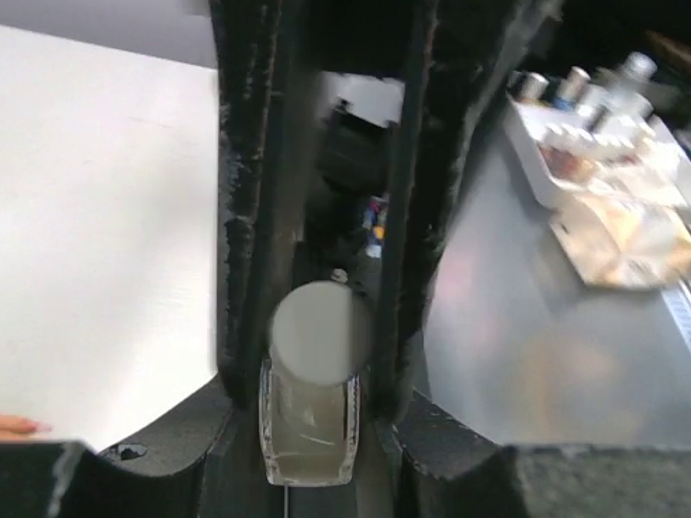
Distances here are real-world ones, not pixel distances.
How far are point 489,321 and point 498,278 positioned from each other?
0.222ft

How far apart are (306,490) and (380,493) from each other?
368 mm

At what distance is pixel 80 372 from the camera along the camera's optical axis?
42.2 cm

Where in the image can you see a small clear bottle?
(310, 441)

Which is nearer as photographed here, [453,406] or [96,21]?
[453,406]

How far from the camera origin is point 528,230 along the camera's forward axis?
69.4 cm

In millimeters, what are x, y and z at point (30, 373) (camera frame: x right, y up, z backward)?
(-244, -89, -409)

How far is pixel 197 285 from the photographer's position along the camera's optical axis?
19.96 inches

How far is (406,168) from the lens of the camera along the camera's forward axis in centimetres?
8.9

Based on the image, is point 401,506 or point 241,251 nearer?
point 401,506

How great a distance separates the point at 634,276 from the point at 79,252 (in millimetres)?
602

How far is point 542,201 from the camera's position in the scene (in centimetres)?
73.0

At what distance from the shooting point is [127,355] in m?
0.443

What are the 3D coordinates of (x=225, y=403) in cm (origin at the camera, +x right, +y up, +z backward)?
(-2.1, -2.6, -9.6)

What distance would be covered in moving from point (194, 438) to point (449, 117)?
0.203 feet

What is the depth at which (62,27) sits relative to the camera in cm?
71.1

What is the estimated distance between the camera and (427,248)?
92 mm

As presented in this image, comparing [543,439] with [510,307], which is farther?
[510,307]
